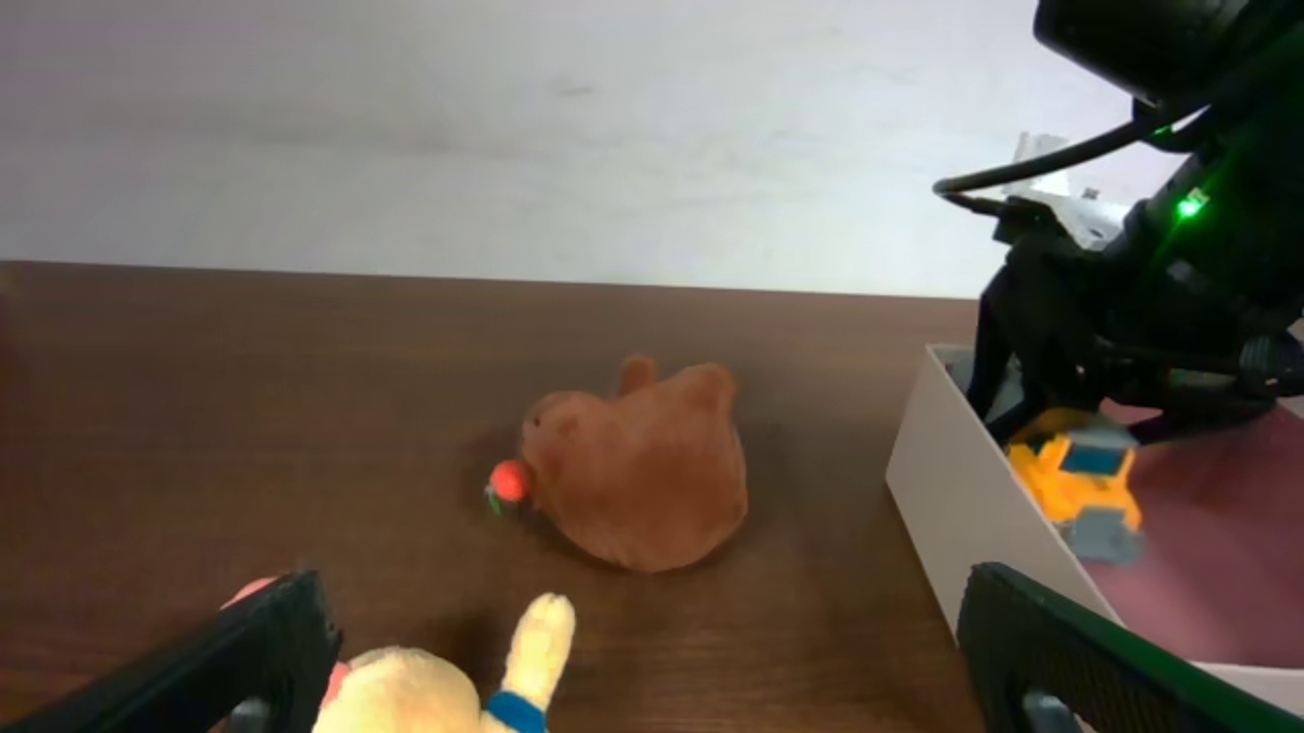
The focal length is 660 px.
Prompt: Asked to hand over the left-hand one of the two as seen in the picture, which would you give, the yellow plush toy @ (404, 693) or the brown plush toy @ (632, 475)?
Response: The yellow plush toy.

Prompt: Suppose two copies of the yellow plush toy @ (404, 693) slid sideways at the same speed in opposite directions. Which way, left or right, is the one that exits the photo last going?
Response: Right.

